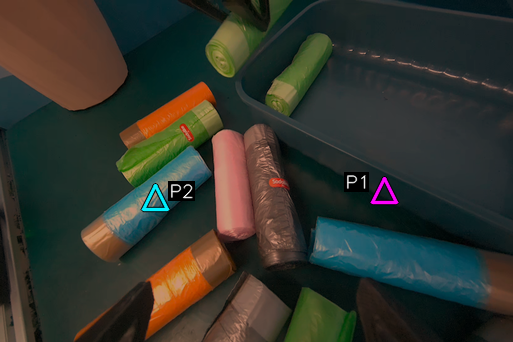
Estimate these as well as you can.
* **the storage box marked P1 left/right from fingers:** Right 134 millimeters.
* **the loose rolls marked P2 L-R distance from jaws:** Left 113 millimeters.
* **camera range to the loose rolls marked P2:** 248 millimeters.
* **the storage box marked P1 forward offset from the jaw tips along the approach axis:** 122 millimeters.
